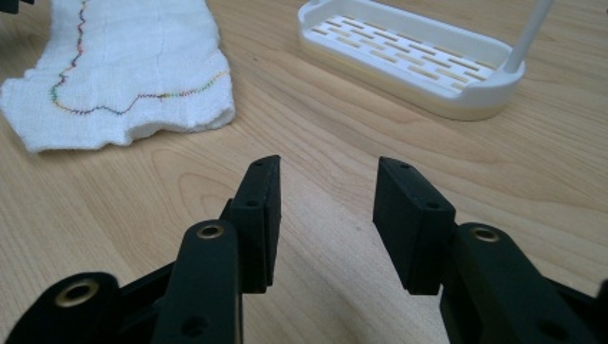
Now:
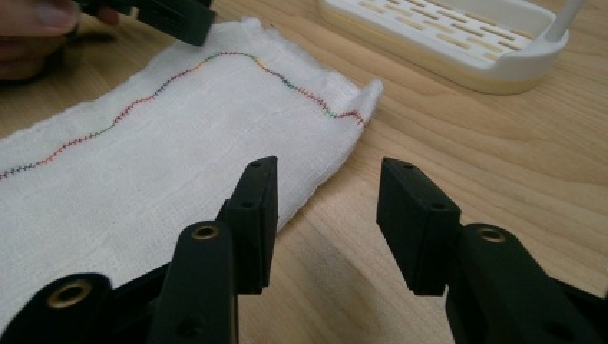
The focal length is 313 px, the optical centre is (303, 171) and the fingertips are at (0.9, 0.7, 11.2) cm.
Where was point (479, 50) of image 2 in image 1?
[447, 81]
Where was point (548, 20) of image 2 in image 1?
[506, 53]
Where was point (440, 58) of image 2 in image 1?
[412, 88]
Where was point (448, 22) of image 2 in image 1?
[418, 54]
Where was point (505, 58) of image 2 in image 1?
[470, 88]
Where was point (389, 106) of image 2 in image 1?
[366, 134]
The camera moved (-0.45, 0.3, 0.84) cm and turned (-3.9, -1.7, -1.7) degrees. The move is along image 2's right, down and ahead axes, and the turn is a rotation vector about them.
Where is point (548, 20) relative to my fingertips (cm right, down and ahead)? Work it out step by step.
Same point in image 1: (506, 53)
Lens distortion: small
Without the rotation = (506, 53) rotated by (3.9, 1.7, 1.7) degrees = (529, 32)
Disparity in x = 529 - 548 = -19 px
Pixels from centre = 529 - 303 = 226 px
Depth = (focal length * move right - pixels from centre * move ahead) / disparity = (313 * (-0.45) - 226 * 0.84) / (-19) = (-140.85 - 189.84) / (-19) = -330.69 / (-19) = 17.4 cm
Right of the camera ~ 13.8 cm
Down from the camera ~ -8.5 cm
Offset = (right, down, depth) - fingertips = (13.8, -8.5, 17.4) - (0.9, 0.7, 11.2) = (12.9, -9.2, 6.2) cm
Between the fingers? no
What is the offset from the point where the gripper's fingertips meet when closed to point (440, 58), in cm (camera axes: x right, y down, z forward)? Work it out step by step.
Same point in image 1: (412, 88)
Lens distortion: small, but the point shifts too little to triangulate reliably
Depth by eye ~ 18.5 cm
Right of the camera ~ 8.2 cm
Down from the camera ~ -6.8 cm
Offset = (right, down, depth) - fingertips = (8.2, -6.8, 18.5) - (0.9, 0.7, 11.2) = (7.3, -7.5, 7.3) cm
Between the fingers? no
